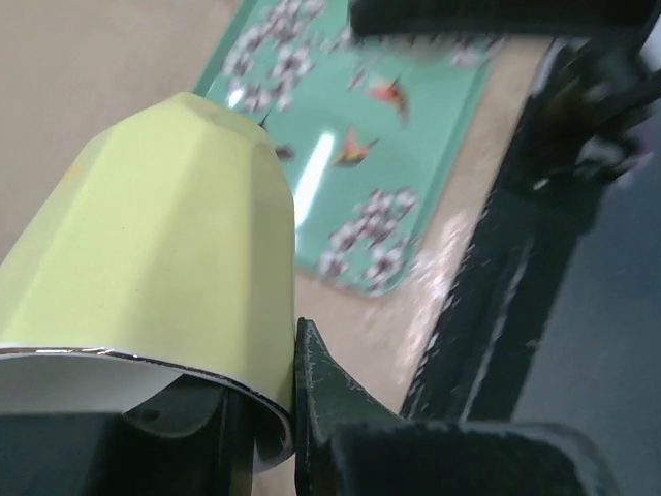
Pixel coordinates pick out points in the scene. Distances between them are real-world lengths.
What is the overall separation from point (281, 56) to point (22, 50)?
1.027 feet

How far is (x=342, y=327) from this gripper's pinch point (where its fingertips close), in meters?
0.352

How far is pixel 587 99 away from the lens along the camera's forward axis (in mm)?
452

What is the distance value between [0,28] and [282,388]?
64.7 centimetres

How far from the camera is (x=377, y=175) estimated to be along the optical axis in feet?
1.720

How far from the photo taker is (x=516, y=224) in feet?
1.738

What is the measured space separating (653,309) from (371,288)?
32.6cm

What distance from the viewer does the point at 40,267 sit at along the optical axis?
0.082m

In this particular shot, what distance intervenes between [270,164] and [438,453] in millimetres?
117

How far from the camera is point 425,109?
0.546 m

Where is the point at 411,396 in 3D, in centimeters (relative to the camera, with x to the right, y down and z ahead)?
(8.7, 16.0, 48.4)

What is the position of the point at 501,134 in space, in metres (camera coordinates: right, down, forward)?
(0.207, -0.138, 0.554)

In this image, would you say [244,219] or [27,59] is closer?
[244,219]

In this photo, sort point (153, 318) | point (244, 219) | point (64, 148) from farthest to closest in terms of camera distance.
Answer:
point (64, 148)
point (244, 219)
point (153, 318)

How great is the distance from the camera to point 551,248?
0.527 m

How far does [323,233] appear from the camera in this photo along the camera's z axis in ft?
1.657

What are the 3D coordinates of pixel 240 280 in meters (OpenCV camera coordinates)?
(-0.020, 0.007, 0.099)

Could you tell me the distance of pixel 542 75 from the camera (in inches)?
22.59

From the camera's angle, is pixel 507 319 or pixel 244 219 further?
pixel 507 319

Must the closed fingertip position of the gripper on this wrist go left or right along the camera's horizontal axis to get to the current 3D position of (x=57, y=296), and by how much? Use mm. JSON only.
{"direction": "left", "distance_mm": 32}

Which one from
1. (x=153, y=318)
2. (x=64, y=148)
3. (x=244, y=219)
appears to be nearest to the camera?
(x=153, y=318)

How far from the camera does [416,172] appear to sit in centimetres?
53.0

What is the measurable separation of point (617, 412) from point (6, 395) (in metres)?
0.580

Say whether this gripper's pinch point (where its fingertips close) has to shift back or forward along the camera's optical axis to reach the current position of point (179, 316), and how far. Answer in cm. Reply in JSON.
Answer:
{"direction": "back", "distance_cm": 6.3}

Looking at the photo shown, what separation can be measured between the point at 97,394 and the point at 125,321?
5.6 cm

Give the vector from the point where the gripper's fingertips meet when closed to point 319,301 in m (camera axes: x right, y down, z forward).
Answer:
(0.005, 0.034, 0.347)
